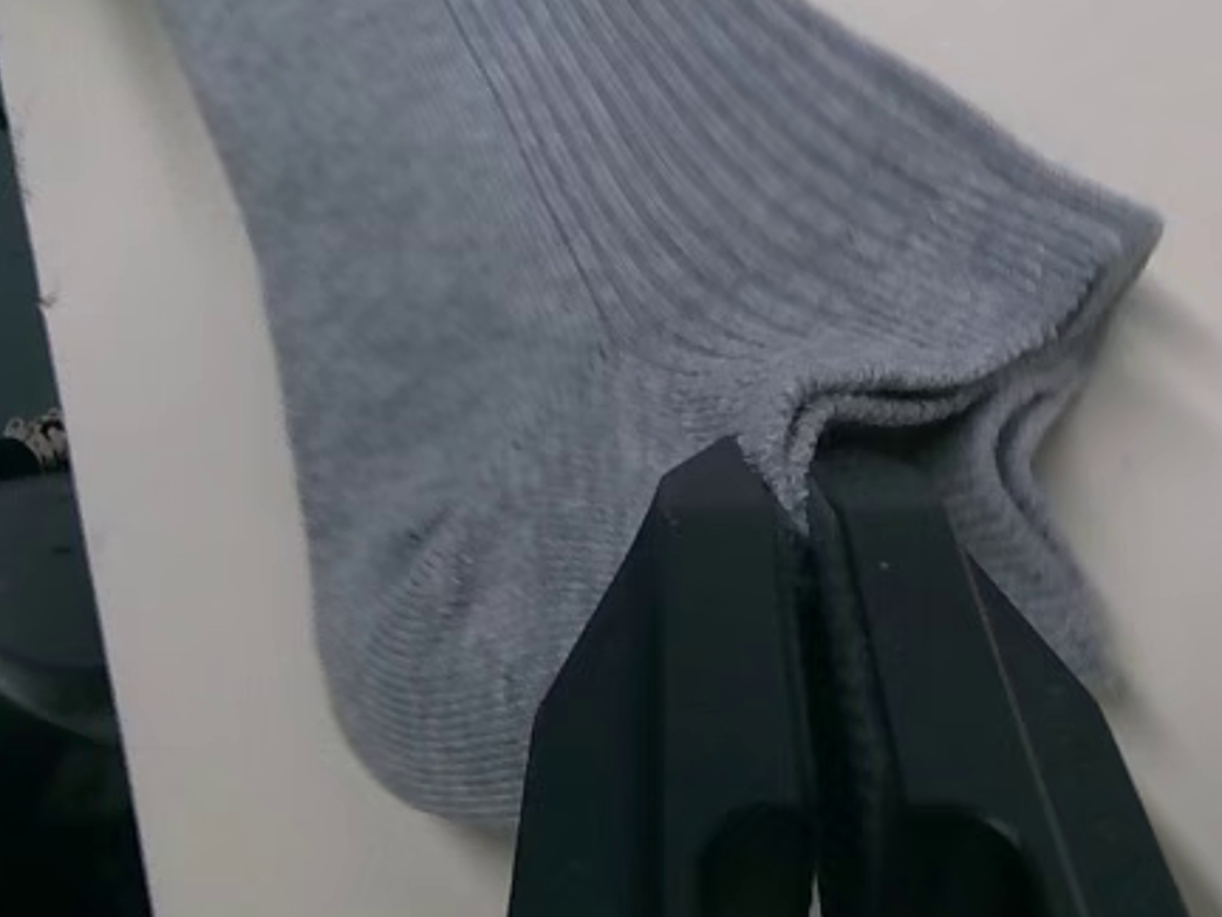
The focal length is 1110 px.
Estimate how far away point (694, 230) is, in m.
0.129
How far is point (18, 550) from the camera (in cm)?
29.9
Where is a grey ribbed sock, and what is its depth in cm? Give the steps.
Position in the image: (598, 210)
Opposite edges: (267, 303), (979, 118)
Apparent size = sqrt((979 - 267)^2 + (303 - 118)^2) = 736 px
Physical size ≈ 9.4 cm
Distance = focal length * physical size / apparent size = 1110 * 9.4 / 736 = 14.2 cm
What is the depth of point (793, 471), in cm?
8.7
